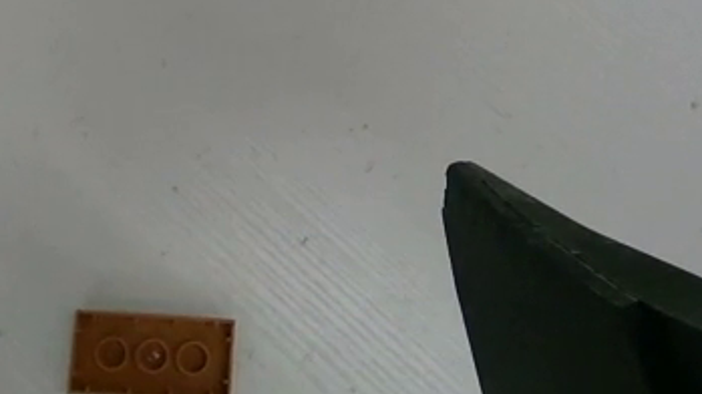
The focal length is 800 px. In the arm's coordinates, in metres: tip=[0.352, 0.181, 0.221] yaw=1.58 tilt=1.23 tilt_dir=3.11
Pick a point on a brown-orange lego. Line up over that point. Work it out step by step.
Brown-orange lego: pixel (137, 356)
Where the gripper would land: (172, 290)
Gap right in the image ≈ -0.013 m
Gap up in the image ≈ -0.027 m
Image right, in the arm's axes = (cos(yaw), sin(yaw)) = (cos(1.58), sin(1.58)) = (-0.009, 1.000)
Image up, in the arm's axes = (-sin(yaw), cos(yaw)) = (-1.000, -0.009)
Move = gap right * image right + gap up * image up = -0.013 * (-0.009, 1.000) + (-0.027) * (-1.000, -0.009) = (0.027, -0.013) m
New position = tip + move = (0.352, 0.181) + (0.027, -0.013) = (0.379, 0.168) m
Distance to move = sqrt(0.027^2 + (-0.013)^2) = 0.030 m
Lined up before the move (within 0.02 m)? 0.030 >= 0.02, so no
